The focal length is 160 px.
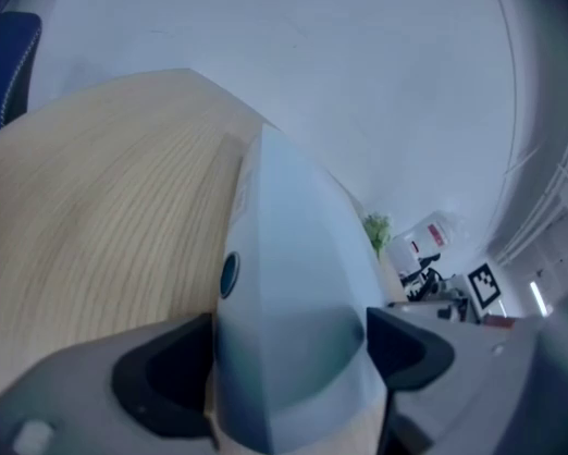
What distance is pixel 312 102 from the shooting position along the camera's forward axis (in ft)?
1.579

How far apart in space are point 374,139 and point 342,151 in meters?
0.146

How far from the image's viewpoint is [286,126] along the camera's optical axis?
1.778 ft

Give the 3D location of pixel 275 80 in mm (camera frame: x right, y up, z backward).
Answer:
(-26, 474, -427)

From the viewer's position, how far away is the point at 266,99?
47.0 cm

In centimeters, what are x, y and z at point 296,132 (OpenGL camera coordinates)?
(4.6, 35.0, -55.6)

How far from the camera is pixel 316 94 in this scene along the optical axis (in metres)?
0.460

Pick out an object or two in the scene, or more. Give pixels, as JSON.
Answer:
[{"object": "folder", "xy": [286, 272]}]

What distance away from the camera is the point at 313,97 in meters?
0.468

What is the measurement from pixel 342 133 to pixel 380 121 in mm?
161

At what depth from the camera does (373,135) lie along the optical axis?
1.836 ft

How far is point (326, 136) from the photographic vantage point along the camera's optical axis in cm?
57.0

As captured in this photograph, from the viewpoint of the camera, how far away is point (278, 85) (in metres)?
0.440
